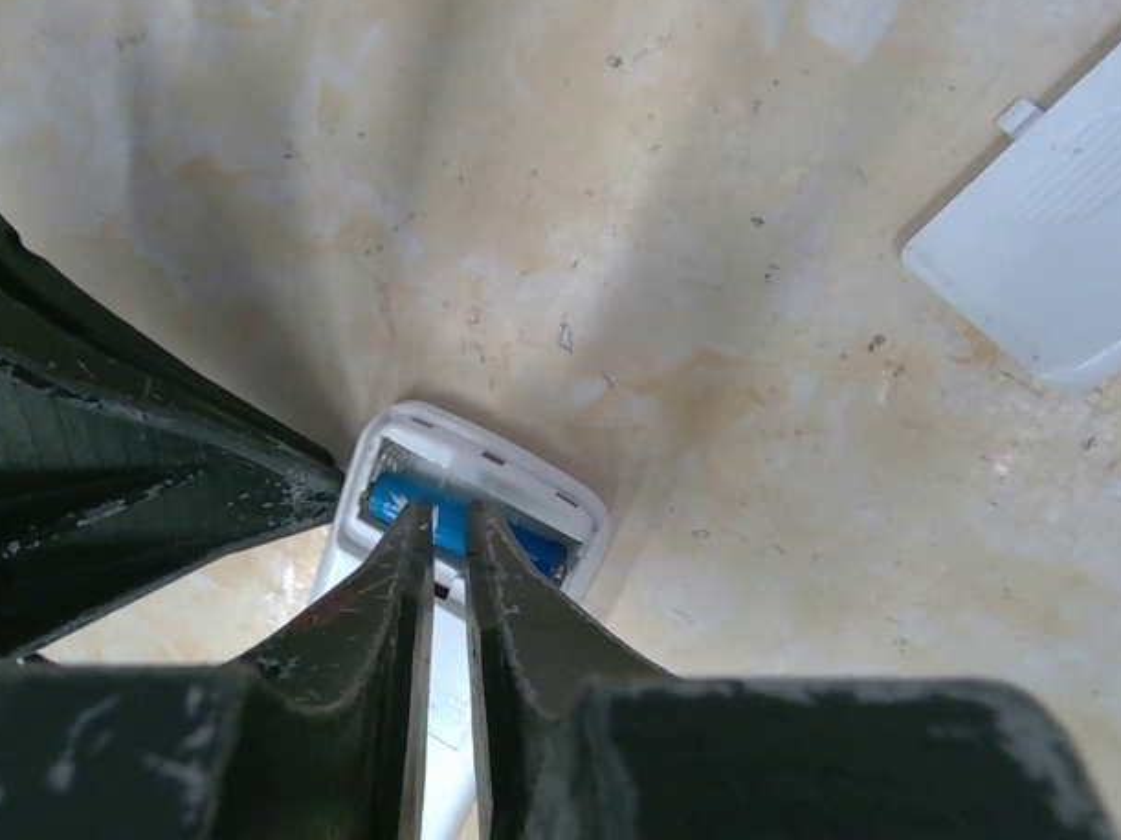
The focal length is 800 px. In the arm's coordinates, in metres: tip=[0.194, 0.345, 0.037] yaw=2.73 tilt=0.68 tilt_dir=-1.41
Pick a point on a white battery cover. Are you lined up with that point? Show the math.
White battery cover: pixel (1105, 180)
Spot straight below the gripper: (497, 470)
Offset right in the image ≈ 0.093 m
Offset up in the image ≈ 0.062 m
Image right, in the arm's axes = (cos(yaw), sin(yaw)) = (cos(2.73), sin(2.73)) = (-0.916, 0.400)
Image up, in the arm's axes = (-sin(yaw), cos(yaw)) = (-0.400, -0.916)
Move = offset right * image right + offset up * image up = 0.093 * (-0.916, 0.400) + 0.062 * (-0.400, -0.916) = (-0.110, -0.020) m
New position = tip + move = (0.194, 0.345) + (-0.110, -0.020) = (0.084, 0.325) m
Distance to move = sqrt((-0.110)^2 + (-0.020)^2) = 0.112 m
Lined up (within 0.02 m)? 0.112 >= 0.02, so no
